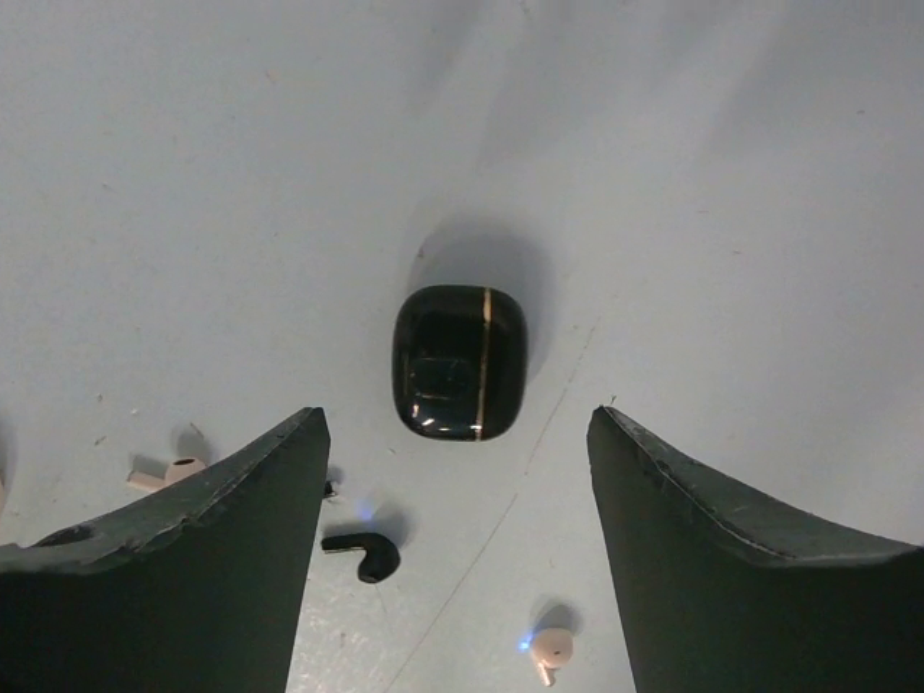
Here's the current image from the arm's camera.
### Seen from the camera, is the motion right or left when the hand shifts sideways from where the black earbud at (376, 569) is to where the cream earbud at (555, 638) is?
Right

### Suppose someone exchanges the positions of the cream earbud at (555, 638) and the black earbud at (376, 569); where would the cream earbud at (555, 638) sit relative to the black earbud at (376, 569) in the photo, right or left?
Left

